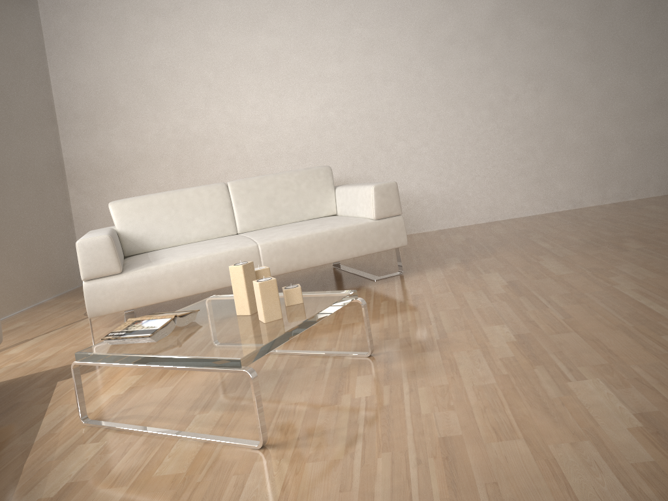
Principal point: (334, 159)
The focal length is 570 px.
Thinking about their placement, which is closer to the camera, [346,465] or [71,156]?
[346,465]

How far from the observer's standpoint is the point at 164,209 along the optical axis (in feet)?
11.6

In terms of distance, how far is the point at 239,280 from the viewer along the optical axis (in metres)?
2.07

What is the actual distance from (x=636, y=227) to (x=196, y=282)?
280cm

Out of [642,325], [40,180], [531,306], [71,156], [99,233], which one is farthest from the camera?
[71,156]

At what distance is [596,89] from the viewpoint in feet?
16.3

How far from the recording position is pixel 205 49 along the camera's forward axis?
529 cm

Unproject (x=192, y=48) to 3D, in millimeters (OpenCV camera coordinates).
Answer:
(-1309, -1025, 5296)

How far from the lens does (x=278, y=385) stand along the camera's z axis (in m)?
2.02

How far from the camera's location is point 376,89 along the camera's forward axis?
515 centimetres

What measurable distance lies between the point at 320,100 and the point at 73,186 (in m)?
2.48

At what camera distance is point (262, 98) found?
17.2ft

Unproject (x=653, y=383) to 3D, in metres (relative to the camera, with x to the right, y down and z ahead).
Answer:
(0.88, 0.61, 1.57)

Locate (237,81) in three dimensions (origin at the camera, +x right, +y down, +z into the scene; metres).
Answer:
(-0.89, -0.71, 5.26)

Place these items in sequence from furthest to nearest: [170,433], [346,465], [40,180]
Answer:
1. [40,180]
2. [170,433]
3. [346,465]

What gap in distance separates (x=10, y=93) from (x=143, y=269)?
111 inches

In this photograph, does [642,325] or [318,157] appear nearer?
[642,325]

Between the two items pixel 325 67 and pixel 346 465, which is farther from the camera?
pixel 325 67

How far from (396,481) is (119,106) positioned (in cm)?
476

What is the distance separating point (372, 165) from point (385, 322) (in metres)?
2.69

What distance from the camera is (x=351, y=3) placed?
16.9ft

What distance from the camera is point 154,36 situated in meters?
5.33

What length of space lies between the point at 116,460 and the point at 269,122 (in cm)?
379
